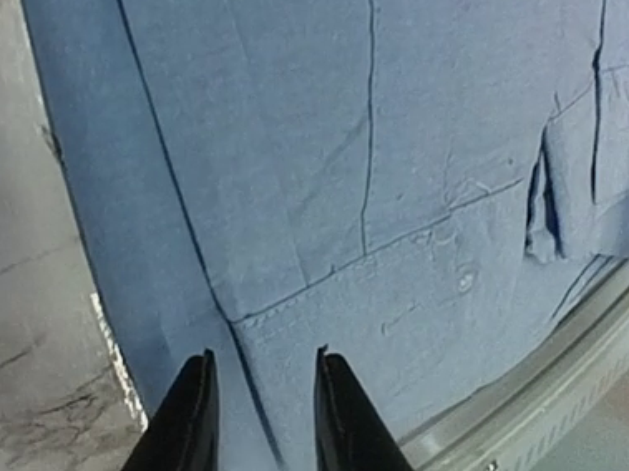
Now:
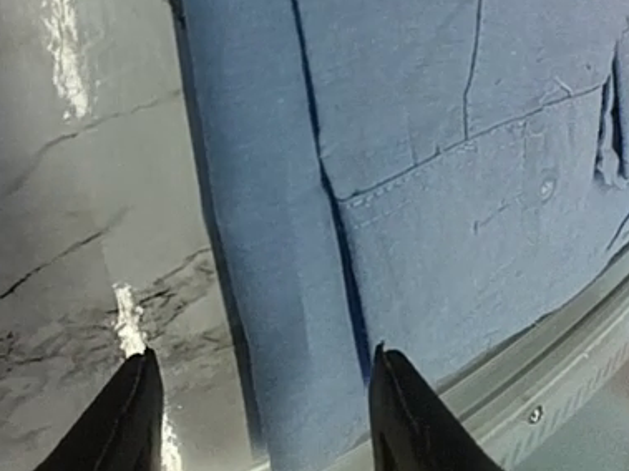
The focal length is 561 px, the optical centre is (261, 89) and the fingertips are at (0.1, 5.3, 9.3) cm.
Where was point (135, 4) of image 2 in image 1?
[32, 166]
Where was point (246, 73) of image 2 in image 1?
[128, 228]
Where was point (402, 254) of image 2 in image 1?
[299, 363]
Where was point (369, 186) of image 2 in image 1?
[260, 309]
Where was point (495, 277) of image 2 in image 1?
[412, 368]
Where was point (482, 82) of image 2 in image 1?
[380, 200]
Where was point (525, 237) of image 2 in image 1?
[444, 328]
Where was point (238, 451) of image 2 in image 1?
out of view
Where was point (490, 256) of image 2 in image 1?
[403, 351]
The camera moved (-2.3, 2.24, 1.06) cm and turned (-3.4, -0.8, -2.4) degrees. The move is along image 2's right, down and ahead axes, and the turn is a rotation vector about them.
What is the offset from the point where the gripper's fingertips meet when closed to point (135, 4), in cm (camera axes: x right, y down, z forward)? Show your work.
In image 1: (32, 166)
Lens distortion: large, but it mostly cancels out here
Without the rotation = (32, 166) rotated by (3.4, 0.8, 2.4) degrees = (40, 123)
Parallax in y = 123 - 4 = 119 px
Pixels from centre = 123 - 89 = 34 px
Depth = (focal length * move down - pixels from centre * move ahead) / parallax = (561 * 2.24 - 34 * 1.06) / 119 = (1256.64 - 36.04) / 119 = 1220.6 / 119 = 10.3 cm
Right of the camera = (x - centre x) * depth / focal length = (135 - 261) * 10.3 / 561 = -2.3 cm
Down from the camera = (y - centre y) * depth / focal length = (4 - 89) * 10.3 / 561 = -1.6 cm
From the fingertips = (right, down, depth) - fingertips = (-2.3, -1.6, 10.3) - (0.1, 5.3, 9.3) = (-2.4, -6.9, 1.0) cm
Is that point where the fingertips would close? no
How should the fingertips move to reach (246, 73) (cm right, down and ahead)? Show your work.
In image 1: (128, 228)
Lens distortion: small
Without the rotation = (128, 228) rotated by (3.4, 0.8, 2.4) degrees = (133, 187)
Parallax in y = 187 - 73 = 114 px
Pixels from centre = 187 - 89 = 98 px
Depth = (focal length * move down - pixels from centre * move ahead) / parallax = (561 * 2.24 - 98 * 1.06) / 114 = (1256.64 - 103.88) / 114 = 1152.76 / 114 = 10.1 cm
Right of the camera = (x - centre x) * depth / focal length = (246 - 261) * 10.1 / 561 = -0.3 cm
Down from the camera = (y - centre y) * depth / focal length = (73 - 89) * 10.1 / 561 = -0.3 cm
From the fingertips = (right, down, depth) - fingertips = (-0.3, -0.3, 10.1) - (0.1, 5.3, 9.3) = (-0.4, -5.6, 0.8) cm
Is that point where the fingertips would close? no
